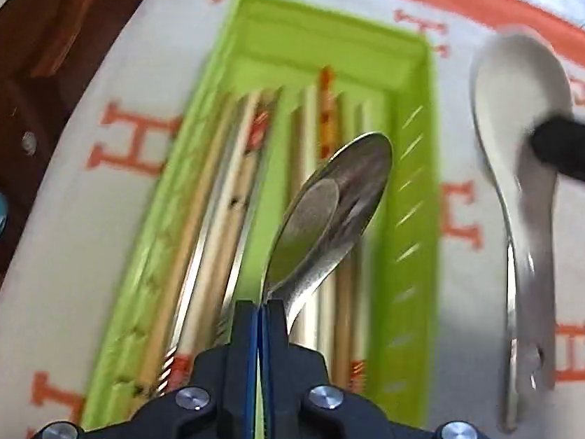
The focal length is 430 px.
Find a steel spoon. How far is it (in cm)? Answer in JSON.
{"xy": [334, 202], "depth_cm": 15.5}
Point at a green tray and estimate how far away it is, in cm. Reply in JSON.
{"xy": [259, 20], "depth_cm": 24.0}
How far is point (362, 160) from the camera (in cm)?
16.4
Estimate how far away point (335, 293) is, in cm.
19.3
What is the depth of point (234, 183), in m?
0.212
